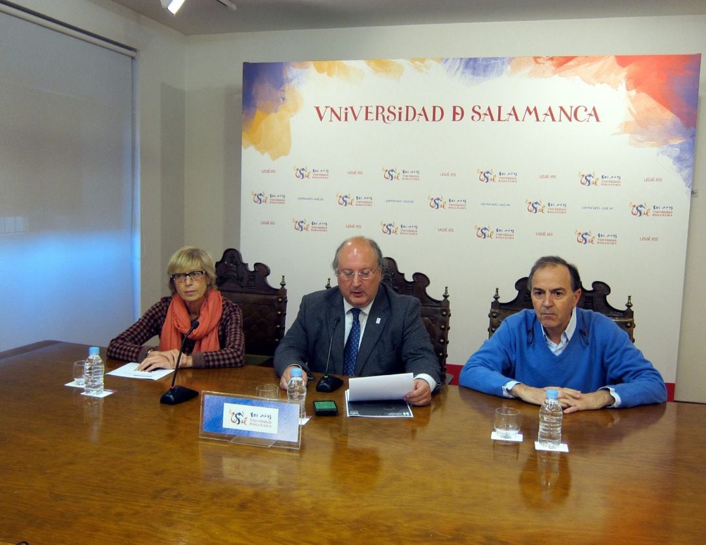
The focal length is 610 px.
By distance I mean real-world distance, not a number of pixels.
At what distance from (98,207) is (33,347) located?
6.35 ft

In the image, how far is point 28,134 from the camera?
3.69 metres

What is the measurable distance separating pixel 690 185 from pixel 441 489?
125 inches

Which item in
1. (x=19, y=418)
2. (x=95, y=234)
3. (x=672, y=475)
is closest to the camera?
(x=672, y=475)

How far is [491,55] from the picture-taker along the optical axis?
4.42m

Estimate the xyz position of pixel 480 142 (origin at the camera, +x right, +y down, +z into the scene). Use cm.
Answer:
(84, -86, 402)

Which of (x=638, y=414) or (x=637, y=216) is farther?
(x=637, y=216)

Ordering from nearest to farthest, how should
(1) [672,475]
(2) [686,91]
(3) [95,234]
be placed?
(1) [672,475] → (2) [686,91] → (3) [95,234]

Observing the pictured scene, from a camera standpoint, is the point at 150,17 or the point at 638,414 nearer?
the point at 638,414

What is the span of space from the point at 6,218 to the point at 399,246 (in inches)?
95.9

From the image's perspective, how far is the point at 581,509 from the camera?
130 centimetres

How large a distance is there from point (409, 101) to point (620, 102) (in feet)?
4.32

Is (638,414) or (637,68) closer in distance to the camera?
(638,414)

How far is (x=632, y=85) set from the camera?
3744mm

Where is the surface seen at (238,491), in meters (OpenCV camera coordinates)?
(-0.25, 0.48, 1.34)

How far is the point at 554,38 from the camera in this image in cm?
430

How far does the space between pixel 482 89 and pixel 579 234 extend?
1133 mm

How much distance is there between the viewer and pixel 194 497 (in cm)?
131

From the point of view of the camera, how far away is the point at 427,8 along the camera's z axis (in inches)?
164

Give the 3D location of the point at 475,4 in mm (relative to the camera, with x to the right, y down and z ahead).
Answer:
(814, -1783, 4047)

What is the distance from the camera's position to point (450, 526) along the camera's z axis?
1.22m

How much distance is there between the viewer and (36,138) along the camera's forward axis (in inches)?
148

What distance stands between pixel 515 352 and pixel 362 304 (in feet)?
2.06
